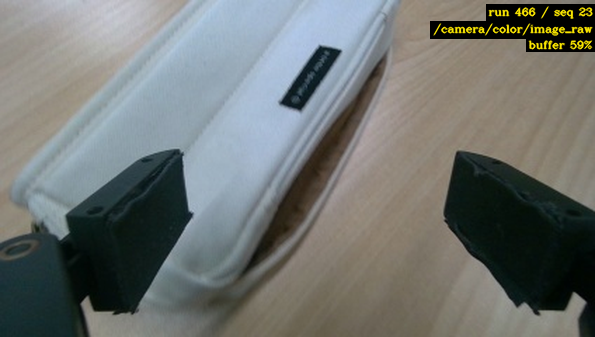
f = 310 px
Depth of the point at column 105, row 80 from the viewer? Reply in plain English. Seen from the camera, the point at column 105, row 80 lies at a depth of 186 mm.
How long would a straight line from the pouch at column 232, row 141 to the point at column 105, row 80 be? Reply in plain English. The Euclidean distance from the pouch at column 232, row 141 to the point at column 105, row 80 measures 90 mm.
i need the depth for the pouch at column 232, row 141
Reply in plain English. The pouch at column 232, row 141 has a depth from the camera of 174 mm.
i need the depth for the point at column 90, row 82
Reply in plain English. Relative to the camera, the point at column 90, row 82 sits at a depth of 185 mm.
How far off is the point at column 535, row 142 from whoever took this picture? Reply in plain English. From the lens, the point at column 535, row 142 is about 189 mm away.
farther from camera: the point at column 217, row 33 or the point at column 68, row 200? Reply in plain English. Of the point at column 217, row 33 and the point at column 68, row 200, the one with the larger depth is the point at column 217, row 33.
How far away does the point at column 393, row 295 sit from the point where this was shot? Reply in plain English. The range from the camera to the point at column 393, row 295 is 150 mm.
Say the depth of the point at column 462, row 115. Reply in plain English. The camera is separated from the point at column 462, row 115 by 192 mm.
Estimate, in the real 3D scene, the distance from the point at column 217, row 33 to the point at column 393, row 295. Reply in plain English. Straight-line distance, the point at column 217, row 33 to the point at column 393, row 295: 193 mm.
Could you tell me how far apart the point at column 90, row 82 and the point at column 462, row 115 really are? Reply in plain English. Going straight from the point at column 90, row 82 to the point at column 462, row 115 covers 232 mm.
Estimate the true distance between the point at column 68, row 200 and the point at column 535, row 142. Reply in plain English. As the crow flies, the point at column 68, row 200 to the point at column 535, row 142 is 272 mm.
